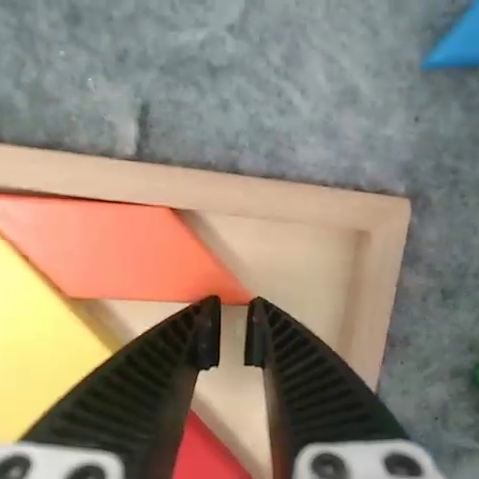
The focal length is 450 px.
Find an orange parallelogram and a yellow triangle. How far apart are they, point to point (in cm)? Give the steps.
Orange parallelogram: at (107, 249), depth ≈ 12.8 cm
Yellow triangle: at (17, 339), depth ≈ 13.0 cm
Difference in the image plane ≈ 3.7 cm
Depth difference = 13.0 - 12.8 = 0.2 cm
Total distance = sqrt(difference in the image plane^2 + depth difference^2) = sqrt(3.7^2 + 0.2^2) = 3.7 cm
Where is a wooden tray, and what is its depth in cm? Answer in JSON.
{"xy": [217, 190], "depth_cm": 12.4}
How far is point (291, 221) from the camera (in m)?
0.128
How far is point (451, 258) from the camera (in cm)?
13.5
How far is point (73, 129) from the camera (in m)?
0.127
